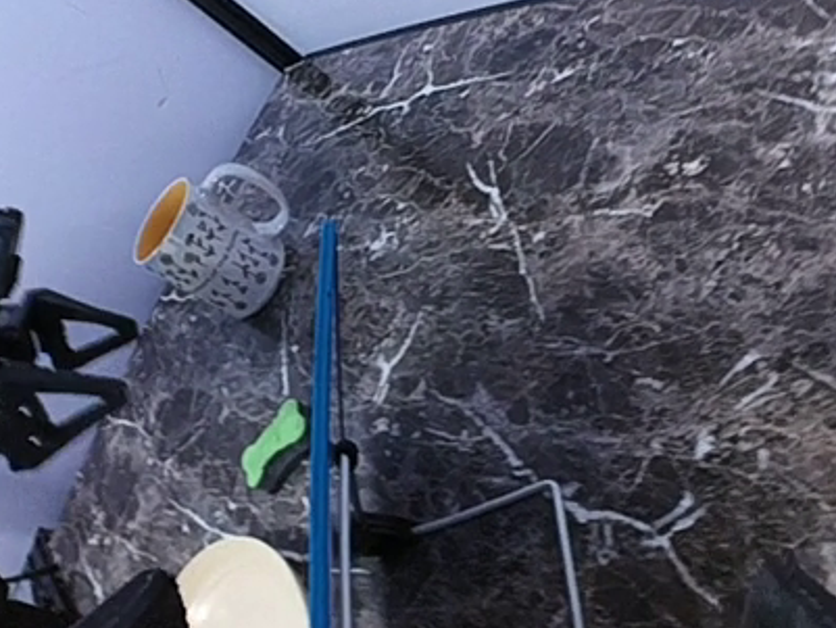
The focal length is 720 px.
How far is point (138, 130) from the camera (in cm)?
83.9
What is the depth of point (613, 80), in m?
0.48
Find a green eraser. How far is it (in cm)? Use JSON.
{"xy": [280, 445], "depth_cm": 48.8}
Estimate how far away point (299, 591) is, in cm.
40.1
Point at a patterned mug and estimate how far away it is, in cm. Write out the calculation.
Position in the image: (219, 257)
Opposite edges: (188, 298), (252, 169)
Apparent size = sqrt((252 - 188)^2 + (298 - 169)^2) = 144 px
Physical size ≈ 12.8 cm
Distance = focal length * physical size / apparent size = 720 * 12.8 / 144 = 64.0 cm
